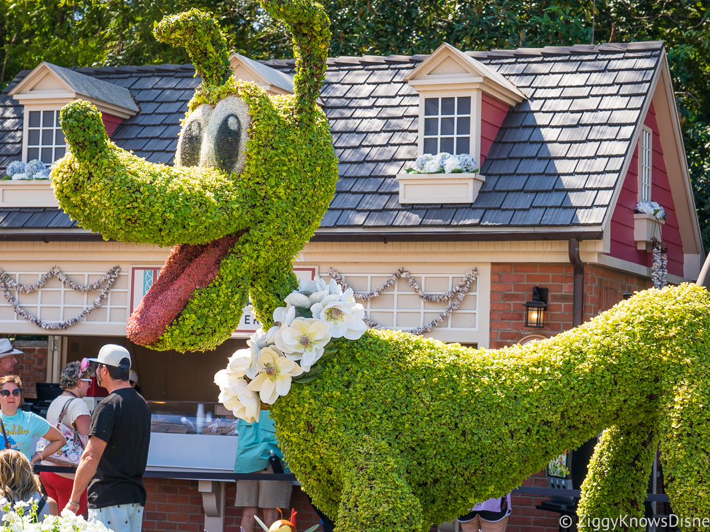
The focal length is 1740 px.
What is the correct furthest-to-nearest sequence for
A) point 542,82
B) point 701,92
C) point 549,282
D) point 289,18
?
1. point 701,92
2. point 542,82
3. point 549,282
4. point 289,18

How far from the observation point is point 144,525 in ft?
62.5

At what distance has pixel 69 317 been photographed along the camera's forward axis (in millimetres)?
19402

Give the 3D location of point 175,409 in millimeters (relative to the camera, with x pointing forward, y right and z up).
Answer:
(18122, -1874, -1496)

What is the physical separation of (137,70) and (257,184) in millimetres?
16806

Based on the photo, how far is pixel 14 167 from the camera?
20760mm

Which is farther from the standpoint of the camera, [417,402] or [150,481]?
[150,481]

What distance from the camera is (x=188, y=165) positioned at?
8.28 metres

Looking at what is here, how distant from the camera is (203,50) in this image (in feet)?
27.3

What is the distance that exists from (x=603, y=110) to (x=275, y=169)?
11.3 m

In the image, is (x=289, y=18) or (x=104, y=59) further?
(x=104, y=59)

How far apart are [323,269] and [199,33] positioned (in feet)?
33.1

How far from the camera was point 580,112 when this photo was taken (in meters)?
19.0

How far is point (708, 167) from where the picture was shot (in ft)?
82.1

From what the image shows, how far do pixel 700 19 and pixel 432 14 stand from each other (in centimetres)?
533

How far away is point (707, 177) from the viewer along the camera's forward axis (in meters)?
24.3

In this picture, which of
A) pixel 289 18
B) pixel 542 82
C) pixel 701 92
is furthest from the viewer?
pixel 701 92

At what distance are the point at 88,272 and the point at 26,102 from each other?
3.05 metres

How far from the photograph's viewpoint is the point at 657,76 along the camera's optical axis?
773 inches

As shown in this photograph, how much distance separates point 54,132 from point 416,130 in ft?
14.8

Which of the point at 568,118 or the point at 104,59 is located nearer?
the point at 568,118

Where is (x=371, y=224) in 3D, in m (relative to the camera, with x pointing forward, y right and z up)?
(17.70, 0.17, 0.42)

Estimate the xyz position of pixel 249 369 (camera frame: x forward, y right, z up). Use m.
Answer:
(7.86, -0.48, -0.47)
